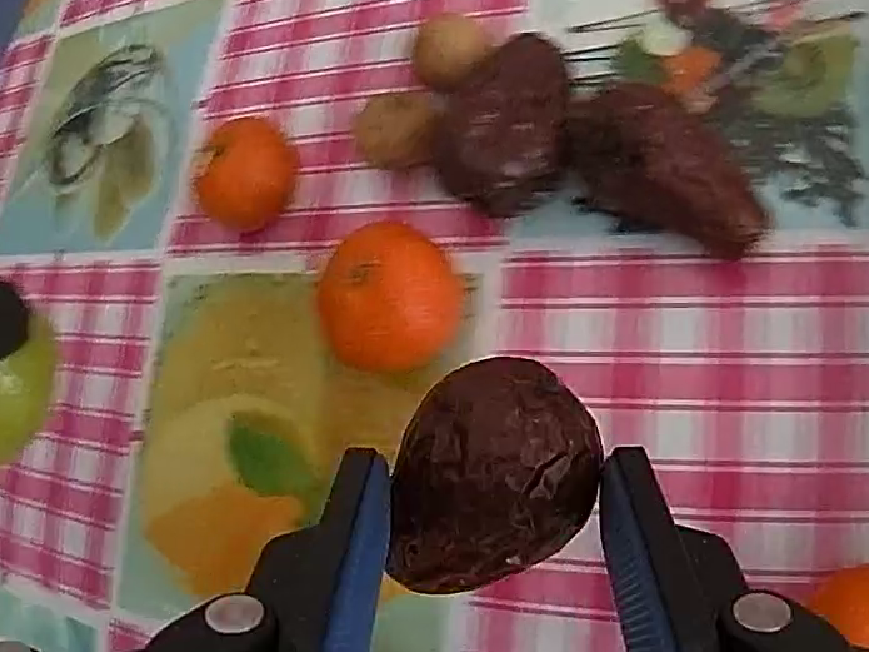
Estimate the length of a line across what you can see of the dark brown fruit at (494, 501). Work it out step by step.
Actual span ≈ 3.7 cm
Endpoints: (491, 580), (502, 356)
Apparent span = sqrt((502 - 491)^2 + (580 - 356)^2) = 224 px
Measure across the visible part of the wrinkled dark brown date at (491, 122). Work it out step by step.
Actual span ≈ 3.2 cm
Endpoints: (441, 118), (565, 129)
Apparent span = sqrt((565 - 441)^2 + (129 - 118)^2) = 124 px
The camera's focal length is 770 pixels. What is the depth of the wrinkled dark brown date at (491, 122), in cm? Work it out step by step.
Depth = focal length * actual span / apparent span = 770 * 3.2 / 124 = 19.9 cm
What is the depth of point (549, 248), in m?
0.206
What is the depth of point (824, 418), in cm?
16.8
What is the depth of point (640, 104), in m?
0.178
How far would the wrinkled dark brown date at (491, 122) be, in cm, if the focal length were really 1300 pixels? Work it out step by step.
Depth = focal length * actual span / apparent span = 1300 * 3.2 / 124 = 33.5 cm
